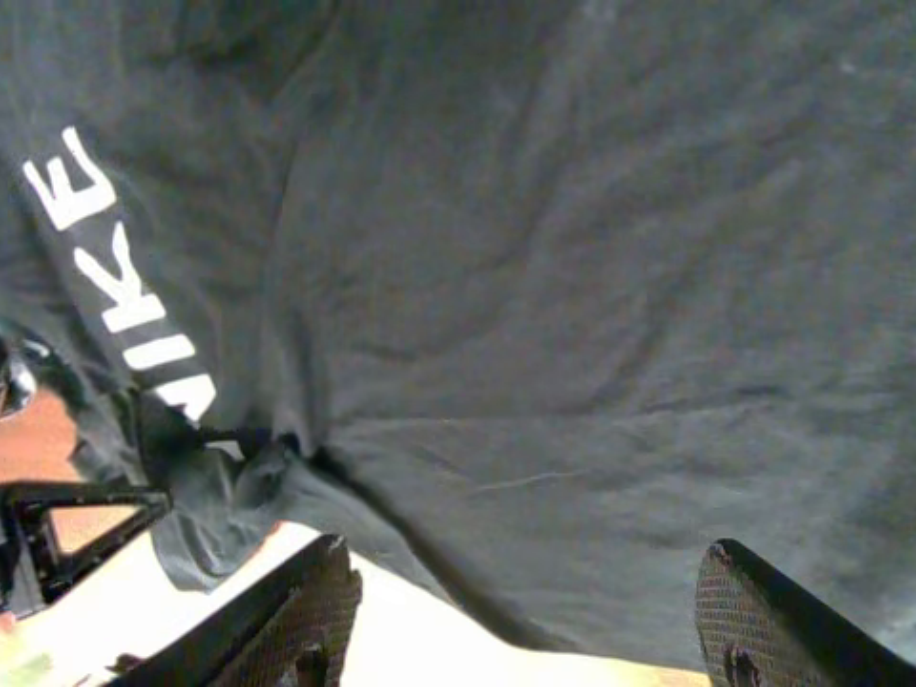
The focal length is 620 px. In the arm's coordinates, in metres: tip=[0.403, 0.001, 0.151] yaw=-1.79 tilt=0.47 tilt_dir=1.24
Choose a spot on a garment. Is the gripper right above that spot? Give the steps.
Garment: pixel (647, 277)
Where the gripper would land: (723, 296)
Offset right in the image ≈ -0.028 m
Offset up in the image ≈ 0.003 m
Image right, in the arm's axes = (cos(yaw), sin(yaw)) = (cos(-1.79), sin(-1.79)) = (-0.217, -0.976)
Image up, in the arm's axes = (-sin(yaw), cos(yaw)) = (0.976, -0.217)
Move = offset right × image right + offset up × image up = -0.028 × (-0.217, -0.976) + 0.003 × (0.976, -0.217) = (0.009, 0.027) m
New position = tip + move = (0.403, 0.001) + (0.009, 0.027) = (0.412, 0.028) m
Length of the move = √(0.009² + 0.027²) = 0.028 m
Lined up (within 0.02 m)? 0.028 ≥ 0.02, so no
